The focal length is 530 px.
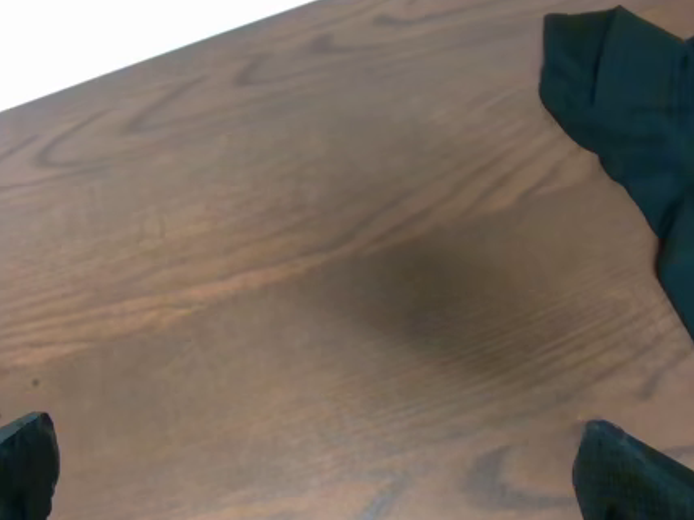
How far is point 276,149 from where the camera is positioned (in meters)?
0.521

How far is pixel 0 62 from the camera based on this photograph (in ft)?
1.852

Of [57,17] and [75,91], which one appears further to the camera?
[75,91]

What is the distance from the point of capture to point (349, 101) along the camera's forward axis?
0.539 metres

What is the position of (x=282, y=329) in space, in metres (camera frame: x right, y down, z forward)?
(-0.053, 0.057, 0.429)

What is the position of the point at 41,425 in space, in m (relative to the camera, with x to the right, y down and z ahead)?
(-0.053, 0.029, 0.087)

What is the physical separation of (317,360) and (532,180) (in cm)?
24.2

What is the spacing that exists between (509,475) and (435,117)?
324 millimetres

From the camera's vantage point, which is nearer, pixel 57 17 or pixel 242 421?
pixel 242 421

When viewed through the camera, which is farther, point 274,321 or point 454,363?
point 274,321

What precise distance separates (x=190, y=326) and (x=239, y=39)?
355 millimetres

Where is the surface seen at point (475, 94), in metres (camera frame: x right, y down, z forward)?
(0.125, -0.161, 0.522)

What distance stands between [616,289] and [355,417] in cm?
22.1

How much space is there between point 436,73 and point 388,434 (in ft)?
1.179

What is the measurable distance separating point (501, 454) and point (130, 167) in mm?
437

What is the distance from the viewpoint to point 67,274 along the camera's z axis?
481 mm

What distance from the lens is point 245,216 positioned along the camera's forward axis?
487 mm

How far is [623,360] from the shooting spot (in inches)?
15.15

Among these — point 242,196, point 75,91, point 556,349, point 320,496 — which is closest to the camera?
point 320,496

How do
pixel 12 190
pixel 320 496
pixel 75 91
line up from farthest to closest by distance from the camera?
pixel 75 91, pixel 12 190, pixel 320 496

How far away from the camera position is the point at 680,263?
0.399m

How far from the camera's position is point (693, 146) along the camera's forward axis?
0.436m

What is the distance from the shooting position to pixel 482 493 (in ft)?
1.162
